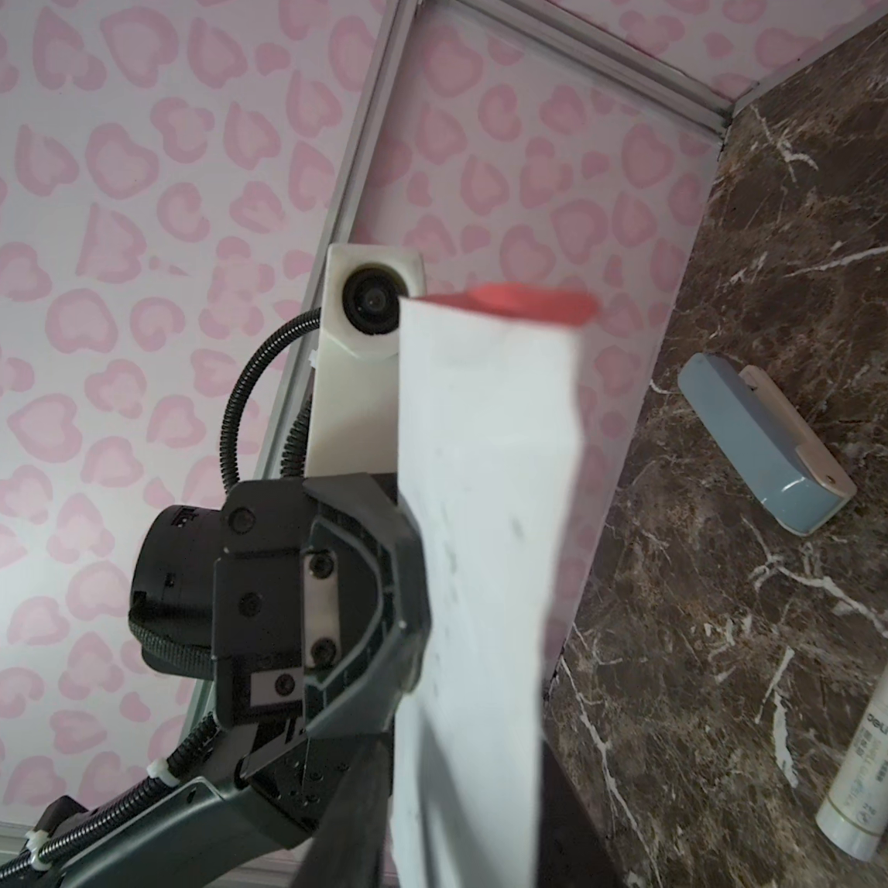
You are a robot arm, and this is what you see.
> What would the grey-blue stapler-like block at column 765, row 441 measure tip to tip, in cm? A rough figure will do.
15 centimeters, roughly.
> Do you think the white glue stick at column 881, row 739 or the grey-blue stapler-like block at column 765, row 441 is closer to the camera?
The white glue stick, it seems.
